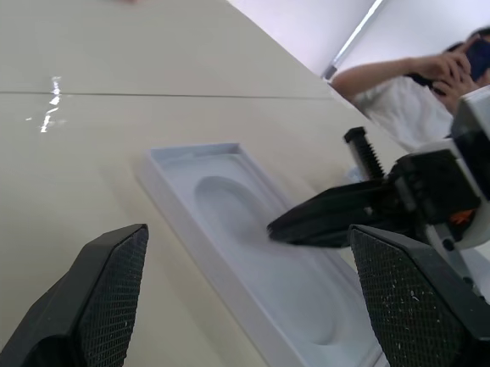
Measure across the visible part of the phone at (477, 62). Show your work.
Actual size ≈ 10.1 cm
Opposite edges: (477, 40), (477, 80)
Apparent size = 80 - 40 = 40 px
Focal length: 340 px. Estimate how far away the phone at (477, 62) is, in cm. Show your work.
Depth = focal length * actual size / apparent size = 340 * 10.1 / 40 = 85.8 cm
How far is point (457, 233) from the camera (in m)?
0.174
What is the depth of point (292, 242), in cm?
18.8
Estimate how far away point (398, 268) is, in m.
0.076
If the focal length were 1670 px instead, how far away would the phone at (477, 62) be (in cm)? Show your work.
Depth = focal length * actual size / apparent size = 1670 * 10.1 / 40 = 421.7 cm
